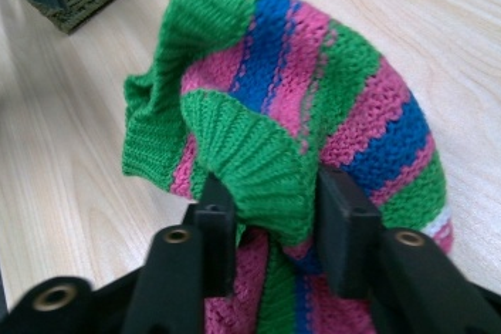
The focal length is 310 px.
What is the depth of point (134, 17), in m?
0.24
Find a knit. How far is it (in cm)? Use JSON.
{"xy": [270, 95], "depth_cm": 9.5}
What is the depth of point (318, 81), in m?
0.09
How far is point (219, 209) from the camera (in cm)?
7.5
